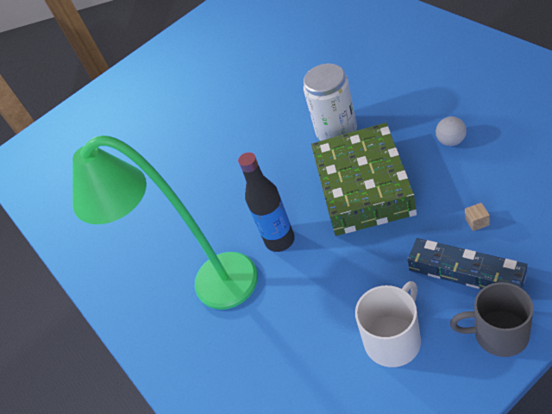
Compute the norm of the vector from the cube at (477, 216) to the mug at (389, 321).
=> 24.1cm.
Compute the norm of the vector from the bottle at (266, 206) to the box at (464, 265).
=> 34.2cm.
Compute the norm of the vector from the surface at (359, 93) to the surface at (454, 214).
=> 39.5cm.
